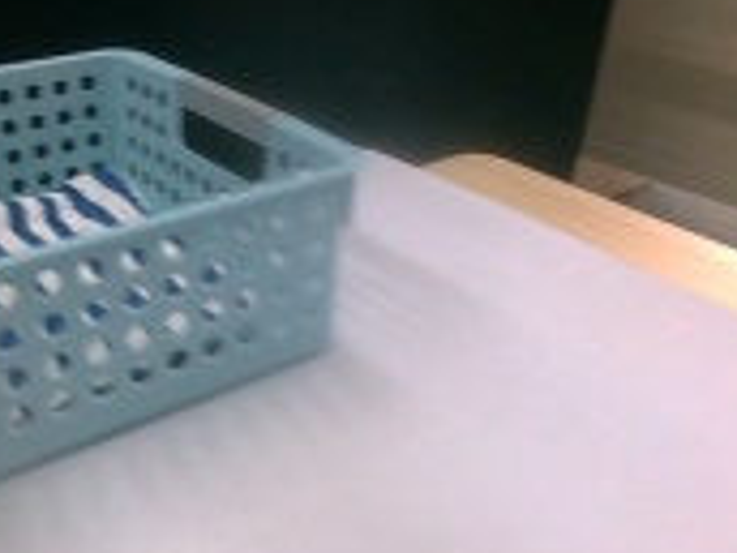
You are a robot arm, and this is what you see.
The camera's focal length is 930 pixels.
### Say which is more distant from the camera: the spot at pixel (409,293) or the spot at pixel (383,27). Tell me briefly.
The spot at pixel (383,27) is the more distant one.

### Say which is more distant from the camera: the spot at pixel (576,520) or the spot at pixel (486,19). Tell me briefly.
The spot at pixel (486,19) is the more distant one.

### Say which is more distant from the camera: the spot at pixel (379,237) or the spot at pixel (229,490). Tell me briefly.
The spot at pixel (379,237) is the more distant one.

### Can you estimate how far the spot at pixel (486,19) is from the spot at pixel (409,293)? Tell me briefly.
roughly 86.1 cm

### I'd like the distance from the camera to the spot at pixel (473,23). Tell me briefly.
About 121.1 cm from the camera.

